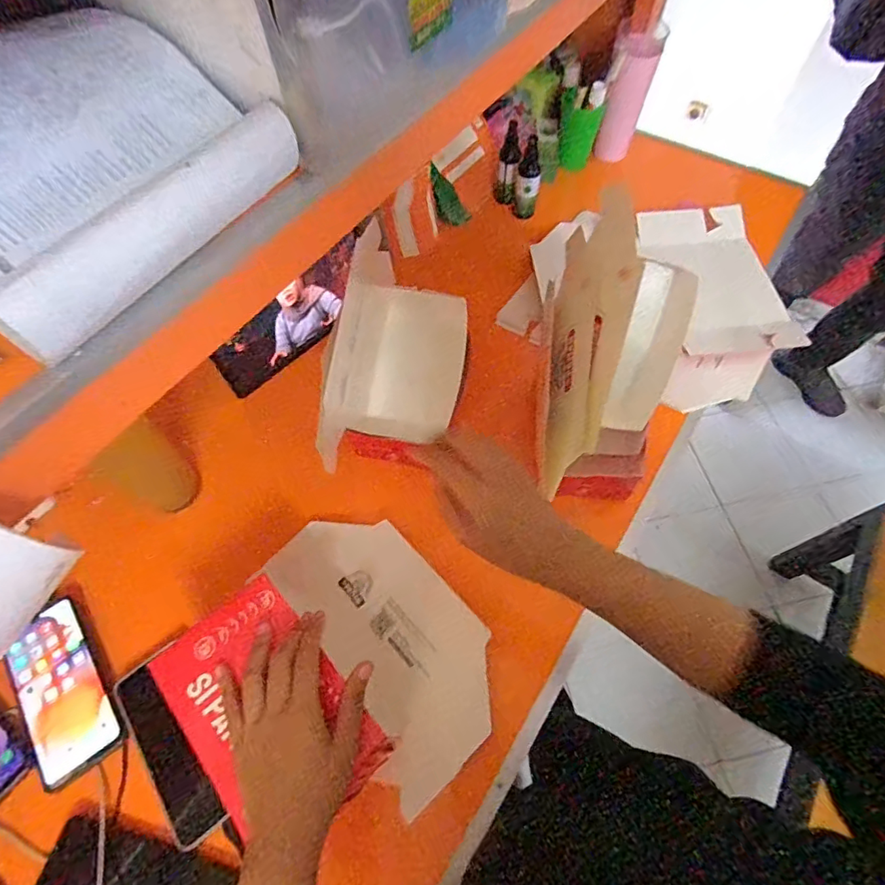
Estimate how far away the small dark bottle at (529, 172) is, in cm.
82.6
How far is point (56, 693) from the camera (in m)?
0.513
